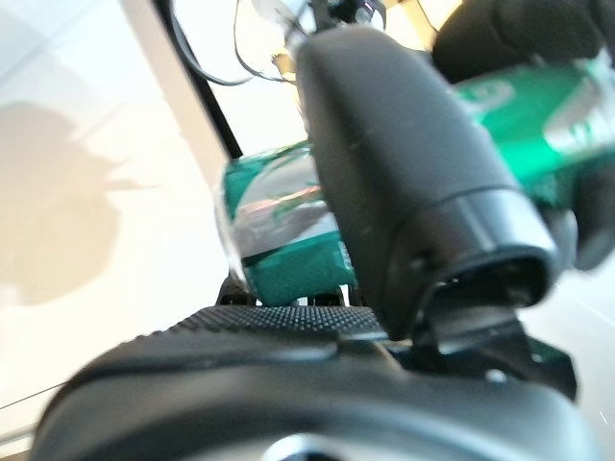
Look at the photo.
The surface at x=503, y=358 is at a depth of 52 millimetres.
The surface at x=251, y=86 has a depth from the camera of 314 millimetres.
In this photo, of the surface at x=102, y=343 and the surface at x=481, y=351, the more distant one is the surface at x=102, y=343.
Seen from the camera, the surface at x=457, y=354 lies at a depth of 53 millimetres.
Looking at the surface at x=491, y=295 and the surface at x=211, y=278, the one further back is the surface at x=211, y=278.
